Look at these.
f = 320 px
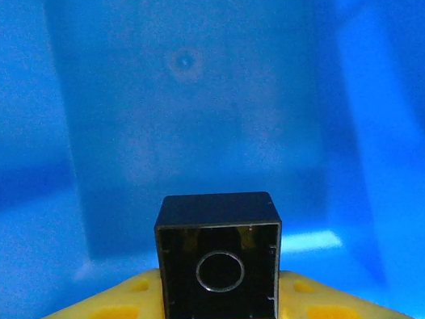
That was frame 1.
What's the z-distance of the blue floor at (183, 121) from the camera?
About 15.8 centimeters
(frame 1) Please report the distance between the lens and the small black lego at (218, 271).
About 7.8 centimeters
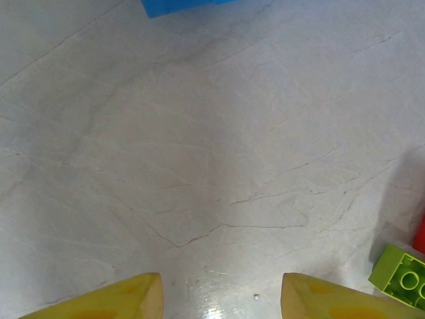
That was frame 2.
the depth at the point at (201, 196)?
About 22.2 centimeters
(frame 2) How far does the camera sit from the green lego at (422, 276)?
About 21.6 centimeters
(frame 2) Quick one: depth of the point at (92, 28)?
About 21.2 centimeters
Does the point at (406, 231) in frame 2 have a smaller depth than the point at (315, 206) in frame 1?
No
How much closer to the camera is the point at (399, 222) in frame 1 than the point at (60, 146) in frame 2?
11.7 centimeters
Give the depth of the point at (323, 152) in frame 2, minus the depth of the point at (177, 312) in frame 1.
14.5 centimeters
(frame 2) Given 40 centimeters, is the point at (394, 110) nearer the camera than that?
Yes
